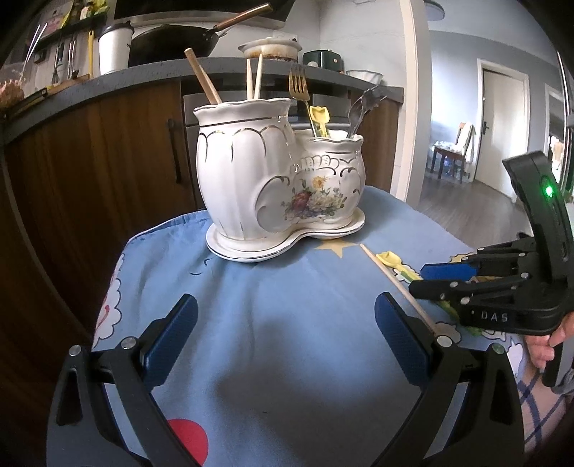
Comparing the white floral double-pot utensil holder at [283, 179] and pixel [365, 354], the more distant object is the white floral double-pot utensil holder at [283, 179].
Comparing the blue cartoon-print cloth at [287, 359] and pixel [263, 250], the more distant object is pixel [263, 250].
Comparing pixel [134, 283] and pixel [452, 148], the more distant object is pixel [452, 148].
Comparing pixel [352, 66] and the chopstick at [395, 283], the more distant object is pixel [352, 66].
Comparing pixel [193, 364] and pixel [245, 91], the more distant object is pixel [245, 91].
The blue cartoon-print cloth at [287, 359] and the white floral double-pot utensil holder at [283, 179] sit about 13.3 cm from each other.
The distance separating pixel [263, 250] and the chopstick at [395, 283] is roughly 13.0 cm.
